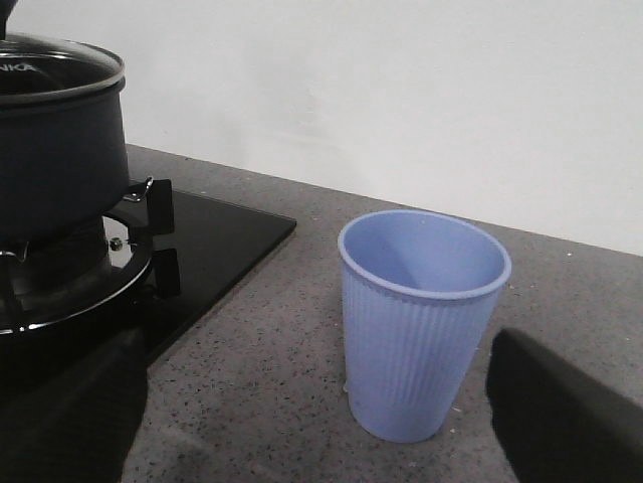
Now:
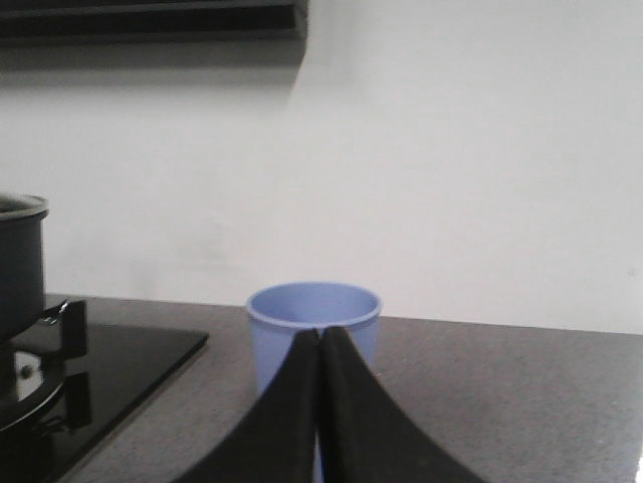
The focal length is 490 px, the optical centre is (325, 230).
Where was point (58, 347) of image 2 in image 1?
[146, 224]
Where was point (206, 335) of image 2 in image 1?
[294, 223]
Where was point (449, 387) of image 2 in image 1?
[563, 333]
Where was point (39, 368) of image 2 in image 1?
[128, 241]
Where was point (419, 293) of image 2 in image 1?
[539, 204]
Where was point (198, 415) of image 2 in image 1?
[281, 319]
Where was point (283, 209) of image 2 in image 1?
[393, 86]
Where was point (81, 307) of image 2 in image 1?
[167, 186]
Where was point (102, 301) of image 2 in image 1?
[192, 164]
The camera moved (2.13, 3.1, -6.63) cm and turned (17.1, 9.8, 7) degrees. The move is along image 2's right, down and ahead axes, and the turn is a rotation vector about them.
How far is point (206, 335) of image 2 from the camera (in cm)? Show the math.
Same point in image 1: (294, 223)
Lens distortion: small
Without the rotation = (294, 223) rotated by (-17.1, -9.8, -7) degrees = (213, 385)
Parallax in y = 385 − 335 = 50 px
Pixels from centre = 385 − 230 = 155 px
Depth = (focal length × move down − pixels from centre × move ahead) / parallax = (490 × 3.1 − 155 × (-6.63)) / 50 = (1519 − (-1027.65)) / 50 = 2546.65 / 50 = 50.9 cm
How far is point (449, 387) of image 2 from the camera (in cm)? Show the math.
Same point in image 1: (563, 333)
Lens distortion: small
Without the rotation = (563, 333) rotated by (-17.1, -9.8, -7) degrees = (505, 460)
Parallax in y = 460 − 387 = 73 px
Pixels from centre = 460 − 230 = 230 px
Depth = (focal length × move down − pixels from centre × move ahead) / parallax = (490 × 3.1 − 230 × (-6.63)) / 73 = (1519 − (-1524.9)) / 73 = 3043.9 / 73 = 41.7 cm
